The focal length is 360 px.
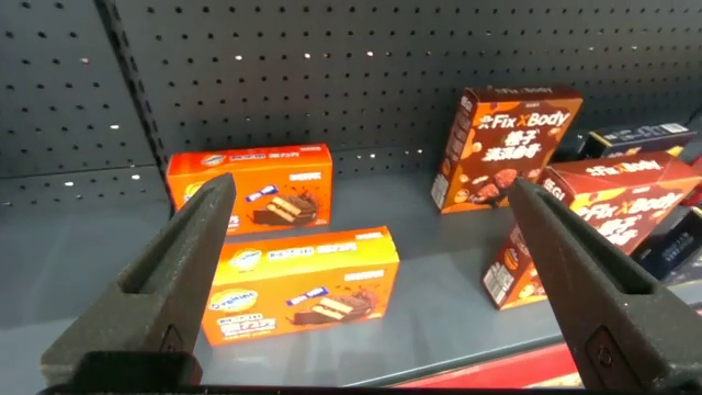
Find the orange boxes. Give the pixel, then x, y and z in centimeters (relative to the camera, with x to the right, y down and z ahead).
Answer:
(307, 279), at (-3.5, 6.9, 30.6)

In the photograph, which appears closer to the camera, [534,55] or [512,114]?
[512,114]

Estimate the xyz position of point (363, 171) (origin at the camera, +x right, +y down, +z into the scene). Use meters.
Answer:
(0.022, -0.039, 0.543)

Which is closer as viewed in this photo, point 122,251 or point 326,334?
point 326,334

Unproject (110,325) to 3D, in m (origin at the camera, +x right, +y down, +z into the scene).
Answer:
(-0.043, 0.023, 0.065)

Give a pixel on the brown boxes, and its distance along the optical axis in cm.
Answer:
[507, 148], 45.1 cm

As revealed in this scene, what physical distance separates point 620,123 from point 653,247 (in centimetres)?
27.2

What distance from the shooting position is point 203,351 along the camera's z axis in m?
0.348

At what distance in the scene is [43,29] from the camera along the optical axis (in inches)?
13.01

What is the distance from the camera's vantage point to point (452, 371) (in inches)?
13.85

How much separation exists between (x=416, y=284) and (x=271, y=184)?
203 mm

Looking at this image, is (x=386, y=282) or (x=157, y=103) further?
(x=157, y=103)

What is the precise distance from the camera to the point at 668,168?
31.7 cm

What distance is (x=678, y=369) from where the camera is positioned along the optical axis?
0.061 meters

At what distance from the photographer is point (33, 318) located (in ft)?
1.179

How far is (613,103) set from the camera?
0.579 m

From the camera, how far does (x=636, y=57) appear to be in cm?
52.5

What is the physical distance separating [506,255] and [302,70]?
304 millimetres

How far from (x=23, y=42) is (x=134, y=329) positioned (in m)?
0.413
